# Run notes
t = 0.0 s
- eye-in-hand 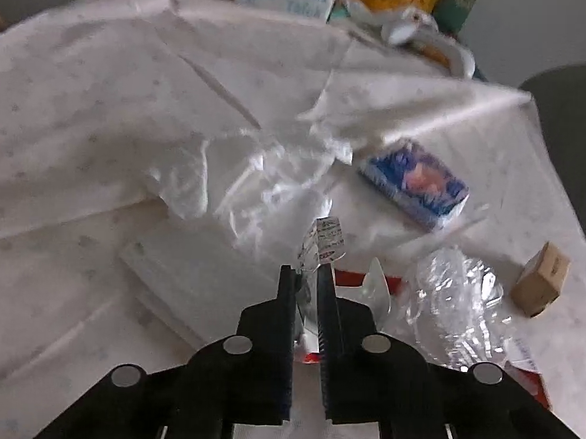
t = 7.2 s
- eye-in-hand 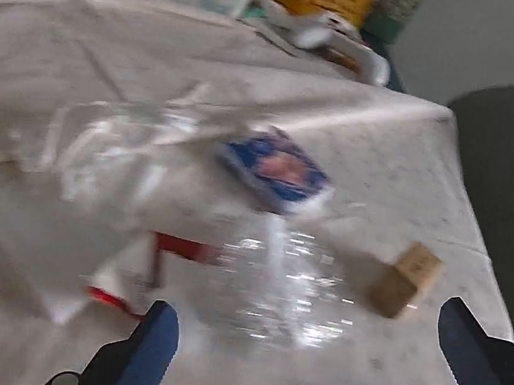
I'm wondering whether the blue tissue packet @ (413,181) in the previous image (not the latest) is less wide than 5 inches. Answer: Yep.
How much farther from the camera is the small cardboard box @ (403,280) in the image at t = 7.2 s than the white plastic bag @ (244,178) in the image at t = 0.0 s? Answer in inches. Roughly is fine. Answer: 2
